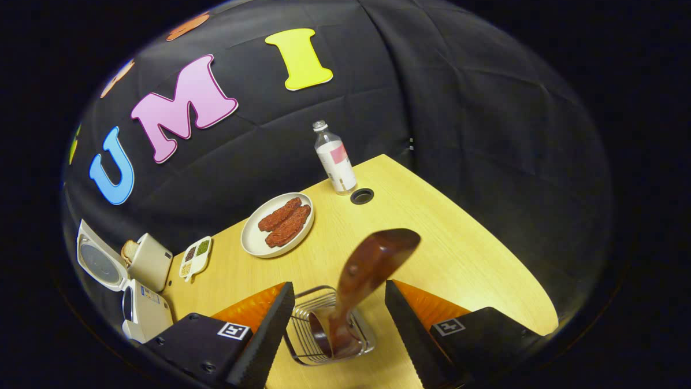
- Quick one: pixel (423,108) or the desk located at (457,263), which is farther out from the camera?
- Pixel (423,108).
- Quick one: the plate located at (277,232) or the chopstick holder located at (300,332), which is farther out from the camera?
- The plate.
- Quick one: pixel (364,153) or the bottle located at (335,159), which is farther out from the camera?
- Pixel (364,153).
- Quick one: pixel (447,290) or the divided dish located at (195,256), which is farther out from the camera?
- The divided dish located at (195,256).
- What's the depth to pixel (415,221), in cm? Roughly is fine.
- 32 cm.
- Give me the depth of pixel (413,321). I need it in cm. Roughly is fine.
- 7 cm.
